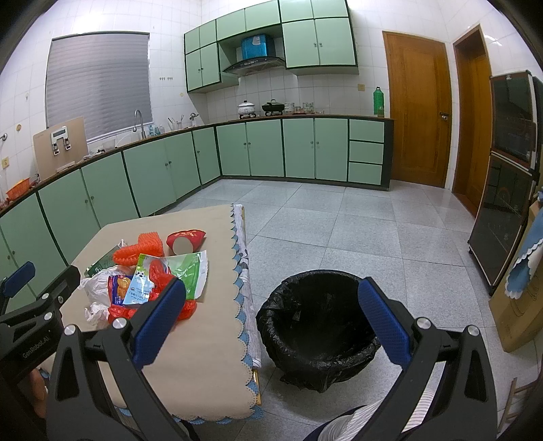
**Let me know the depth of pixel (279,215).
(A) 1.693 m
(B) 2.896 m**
(A)

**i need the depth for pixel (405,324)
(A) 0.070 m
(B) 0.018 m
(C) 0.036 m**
(A)

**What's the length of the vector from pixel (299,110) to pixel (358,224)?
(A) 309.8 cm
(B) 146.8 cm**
(B)

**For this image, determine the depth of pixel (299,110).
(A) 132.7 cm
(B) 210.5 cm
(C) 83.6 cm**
(B)

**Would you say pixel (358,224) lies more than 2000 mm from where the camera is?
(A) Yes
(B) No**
(B)

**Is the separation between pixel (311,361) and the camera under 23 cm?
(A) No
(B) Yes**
(A)

